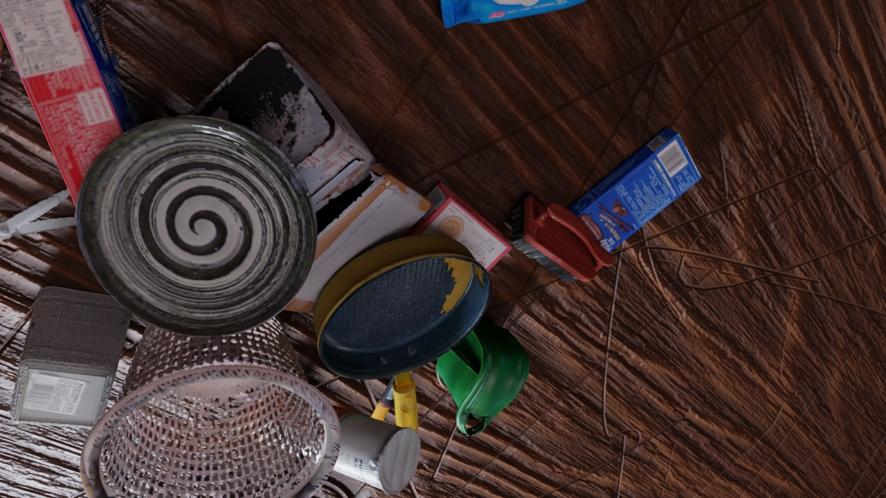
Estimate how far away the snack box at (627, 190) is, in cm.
79.6
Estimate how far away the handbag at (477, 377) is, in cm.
80.1
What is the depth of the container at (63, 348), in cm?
63.2
